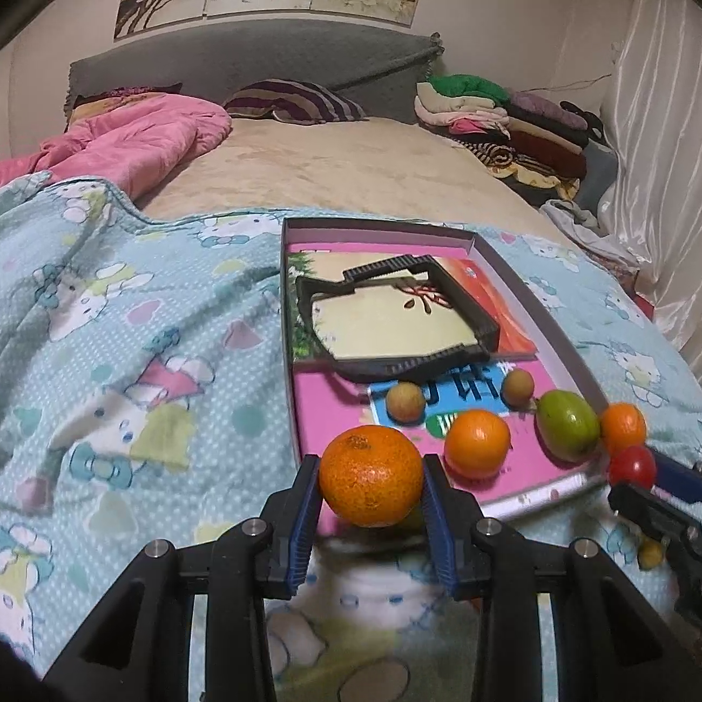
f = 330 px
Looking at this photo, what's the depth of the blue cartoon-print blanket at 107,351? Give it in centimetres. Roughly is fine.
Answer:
About 19 centimetres
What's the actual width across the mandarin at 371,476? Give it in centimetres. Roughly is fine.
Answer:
About 4 centimetres
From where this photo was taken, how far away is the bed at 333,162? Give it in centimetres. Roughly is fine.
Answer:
About 58 centimetres
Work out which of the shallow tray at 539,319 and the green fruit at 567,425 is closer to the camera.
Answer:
The green fruit
